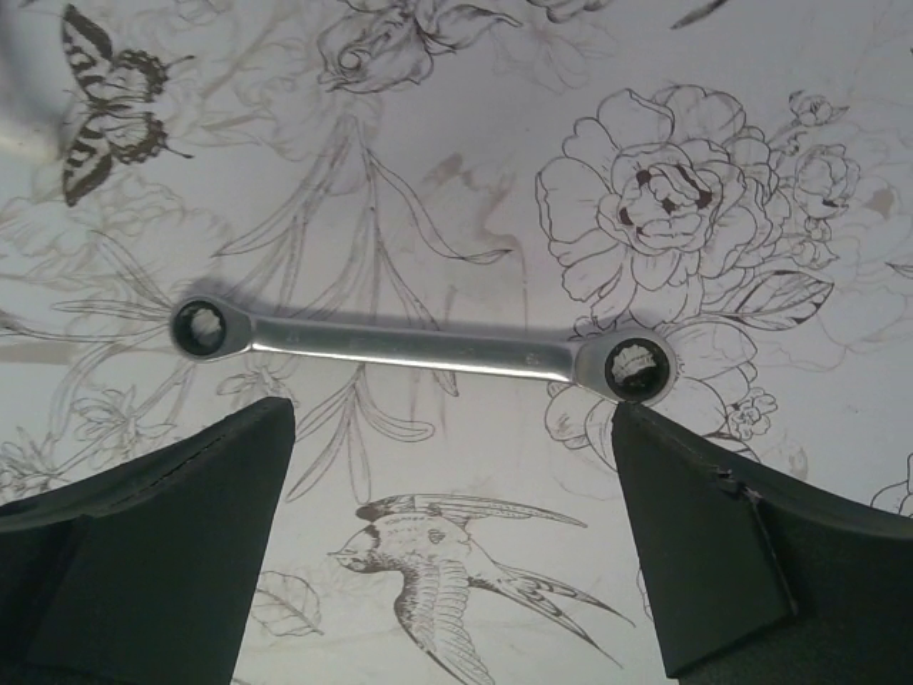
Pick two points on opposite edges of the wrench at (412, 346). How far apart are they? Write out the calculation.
True span ≈ 23.1 cm
Edge pixels: (170, 325), (676, 369)
Span in the image = sqrt((676 - 170)^2 + (369 - 325)^2) = 508 px
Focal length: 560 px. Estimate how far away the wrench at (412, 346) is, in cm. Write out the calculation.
Distance = focal length * true span / span in the image = 560 * 23.1 / 508 = 25.5 cm
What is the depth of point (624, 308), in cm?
25.5
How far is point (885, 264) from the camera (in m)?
0.25
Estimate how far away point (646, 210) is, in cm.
25.0
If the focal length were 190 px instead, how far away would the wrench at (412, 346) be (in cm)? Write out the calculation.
Distance = focal length * true span / span in the image = 190 * 23.1 / 508 = 8.6 cm
